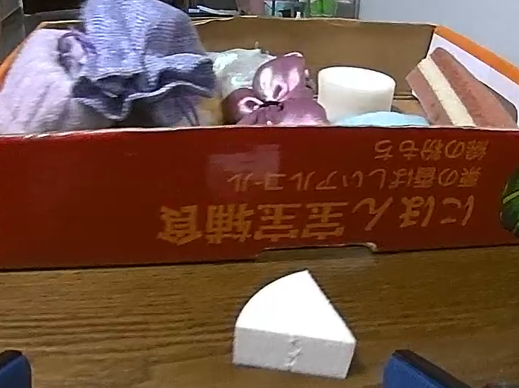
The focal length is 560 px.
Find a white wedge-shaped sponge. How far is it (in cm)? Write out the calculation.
Pixel: (287, 330)
Edges: (240, 313), (348, 328)
Size in pixels = √((348 − 240)² + (328 − 313)²) = 109 px
True size ≈ 4.0 cm
Depth = focal length × true size / size in pixels = 560 × 4.0 / 109 = 20.6 cm
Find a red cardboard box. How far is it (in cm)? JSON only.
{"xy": [115, 196], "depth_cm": 23.2}
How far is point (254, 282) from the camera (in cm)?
24.8
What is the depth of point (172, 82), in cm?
22.3
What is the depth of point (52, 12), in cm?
444.2
